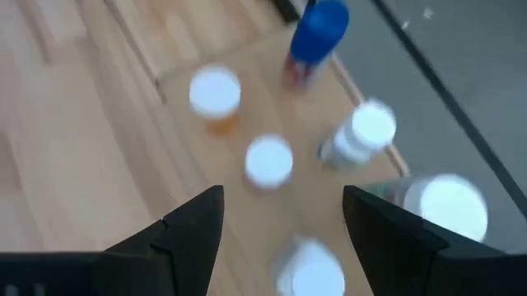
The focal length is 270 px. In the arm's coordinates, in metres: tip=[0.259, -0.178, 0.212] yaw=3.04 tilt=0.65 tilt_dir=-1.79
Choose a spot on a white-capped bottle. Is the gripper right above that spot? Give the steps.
White-capped bottle: at (363, 136)
Where the gripper would land: (255, 215)
Offset right in the image ~ 0.082 m
Offset up in the image ~ 0.061 m
Image right, in the arm's axes = (cos(yaw), sin(yaw)) = (cos(3.04), sin(3.04)) = (-0.995, 0.101)
Image up, in the arm's axes = (-sin(yaw), cos(yaw)) = (-0.101, -0.995)
Move = offset right * image right + offset up * image up = 0.082 * (-0.995, 0.101) + 0.061 * (-0.101, -0.995) = (-0.088, -0.052) m
Goal = tip + move = (0.259, -0.178) + (-0.088, -0.052) = (0.171, -0.230) m
Length of the move = sqrt((-0.088)**2 + (-0.052)**2) = 0.102 m
Lined up (within 0.02 m)? 0.102 >= 0.02, so no
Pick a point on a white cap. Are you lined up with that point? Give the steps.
White cap: at (215, 83)
Where the gripper would land: (255, 215)
Offset right in the image ~ -0.042 m
Offset up in the image ~ 0.110 m
Image right, in the arm's axes = (cos(yaw), sin(yaw)) = (cos(3.04), sin(3.04)) = (-0.995, 0.101)
Image up, in the arm's axes = (-sin(yaw), cos(yaw)) = (-0.101, -0.995)
Move = offset right * image right + offset up * image up = -0.042 * (-0.995, 0.101) + 0.110 * (-0.101, -0.995) = (0.031, -0.114) m
Goal = tip + move = (0.259, -0.178) + (0.031, -0.114) = (0.290, -0.292) m
Length of the move = sqrt(0.031**2 + (-0.114)**2) = 0.118 m
Lined up (within 0.02 m)? 0.118 >= 0.02, so no
